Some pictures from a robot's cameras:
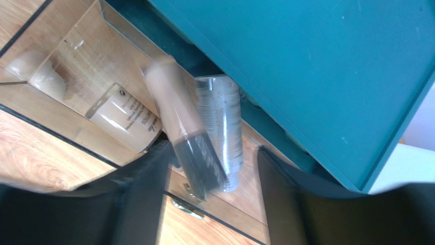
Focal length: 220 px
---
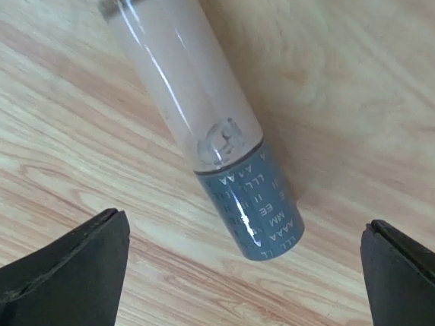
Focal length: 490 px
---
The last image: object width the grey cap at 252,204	3.0 cm
